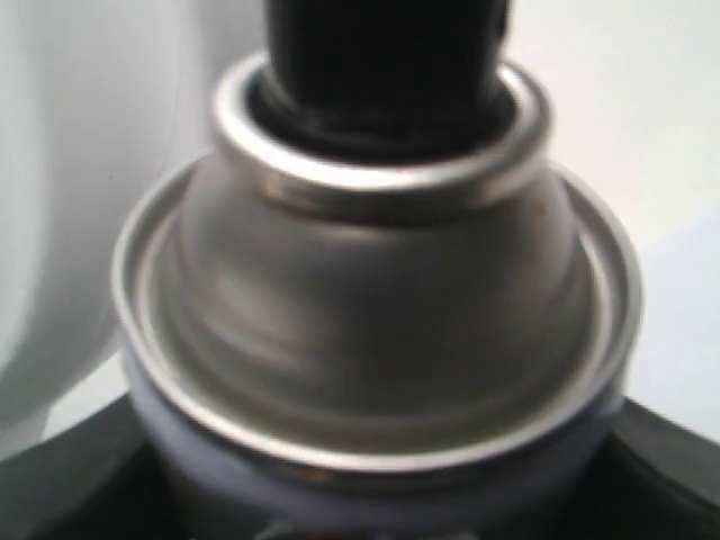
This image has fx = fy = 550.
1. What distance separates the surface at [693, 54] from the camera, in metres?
0.323 m.
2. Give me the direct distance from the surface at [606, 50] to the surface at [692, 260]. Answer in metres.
0.167 m.
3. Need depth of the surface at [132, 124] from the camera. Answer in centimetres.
74.7 cm.
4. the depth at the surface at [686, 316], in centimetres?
26.9 cm.
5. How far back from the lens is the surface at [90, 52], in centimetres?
66.8 cm.
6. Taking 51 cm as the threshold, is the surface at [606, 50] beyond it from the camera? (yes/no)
No.
